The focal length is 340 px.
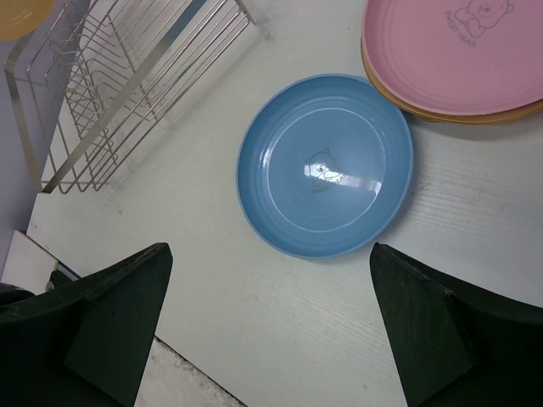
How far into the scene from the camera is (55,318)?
0.071 m

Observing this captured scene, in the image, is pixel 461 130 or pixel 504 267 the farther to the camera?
pixel 461 130

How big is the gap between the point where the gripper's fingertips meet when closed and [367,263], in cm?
21.4

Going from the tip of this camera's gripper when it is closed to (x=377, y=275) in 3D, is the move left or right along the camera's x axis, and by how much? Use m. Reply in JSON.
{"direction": "right", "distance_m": 0.045}

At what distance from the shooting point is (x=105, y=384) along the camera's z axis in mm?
92

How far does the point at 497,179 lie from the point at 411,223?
81 millimetres

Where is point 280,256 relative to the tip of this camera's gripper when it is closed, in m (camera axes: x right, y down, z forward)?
(0.014, 0.042, 0.237)

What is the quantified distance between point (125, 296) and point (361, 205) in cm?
27.4

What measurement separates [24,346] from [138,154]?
512 mm

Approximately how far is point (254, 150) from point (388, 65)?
0.171 meters

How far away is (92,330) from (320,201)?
0.976 ft

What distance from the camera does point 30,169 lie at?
19.76 inches

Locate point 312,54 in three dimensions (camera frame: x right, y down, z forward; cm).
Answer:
(5.3, -17.6, 39.6)

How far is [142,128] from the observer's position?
537 millimetres

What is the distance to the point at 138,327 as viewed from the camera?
11.4 cm

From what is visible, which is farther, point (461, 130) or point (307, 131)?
point (307, 131)

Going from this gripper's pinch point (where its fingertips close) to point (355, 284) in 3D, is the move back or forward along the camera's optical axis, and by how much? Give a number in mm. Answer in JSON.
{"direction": "forward", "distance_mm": 189}

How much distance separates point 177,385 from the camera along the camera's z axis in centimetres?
44.0

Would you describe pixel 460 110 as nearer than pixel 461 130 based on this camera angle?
Yes

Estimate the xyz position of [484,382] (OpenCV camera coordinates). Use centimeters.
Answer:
(4.5, 3.8, 6.9)

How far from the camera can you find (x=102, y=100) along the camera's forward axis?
1.959 ft

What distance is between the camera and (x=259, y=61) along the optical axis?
43.6 cm

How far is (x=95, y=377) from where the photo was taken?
8.7 centimetres

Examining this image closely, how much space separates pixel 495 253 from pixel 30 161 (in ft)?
2.020

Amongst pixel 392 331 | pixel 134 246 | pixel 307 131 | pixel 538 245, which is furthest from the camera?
pixel 134 246

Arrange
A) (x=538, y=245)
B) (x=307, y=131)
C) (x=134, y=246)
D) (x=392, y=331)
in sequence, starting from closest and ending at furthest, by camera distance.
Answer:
(x=392, y=331) → (x=538, y=245) → (x=307, y=131) → (x=134, y=246)

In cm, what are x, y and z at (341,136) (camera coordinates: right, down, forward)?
(7.9, -7.1, 36.0)
